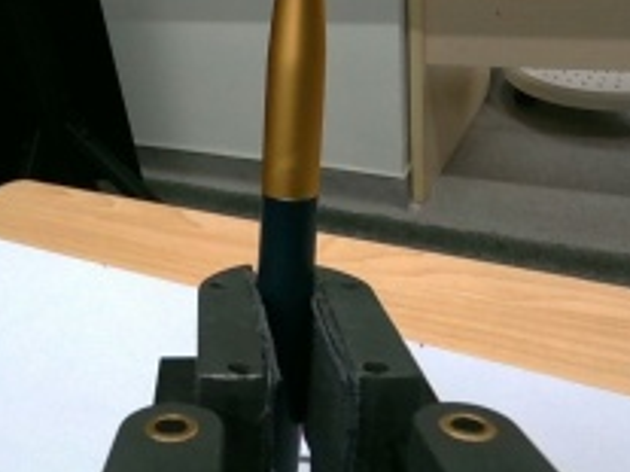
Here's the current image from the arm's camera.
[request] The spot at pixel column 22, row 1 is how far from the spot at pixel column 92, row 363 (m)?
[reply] Best guess: 1.098 meters.
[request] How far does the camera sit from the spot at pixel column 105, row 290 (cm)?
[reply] It's roughly 37.7 centimeters from the lens.
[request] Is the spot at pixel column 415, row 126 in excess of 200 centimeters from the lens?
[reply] no
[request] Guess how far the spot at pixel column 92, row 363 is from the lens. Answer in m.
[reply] About 0.326 meters.
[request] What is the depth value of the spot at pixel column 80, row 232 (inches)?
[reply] Around 18.4 inches.
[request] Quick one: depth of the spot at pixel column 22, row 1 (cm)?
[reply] Close to 120.0 centimeters.
